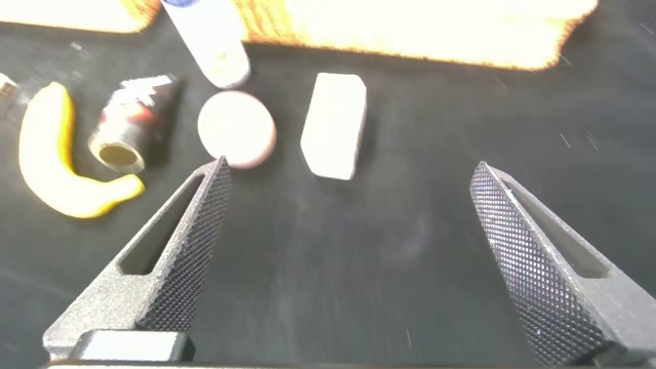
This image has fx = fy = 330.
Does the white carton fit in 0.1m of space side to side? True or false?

true

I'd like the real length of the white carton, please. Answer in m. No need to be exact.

0.10m

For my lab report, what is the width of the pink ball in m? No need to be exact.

0.08m

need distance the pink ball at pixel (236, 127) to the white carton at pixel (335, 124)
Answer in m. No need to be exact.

0.09m

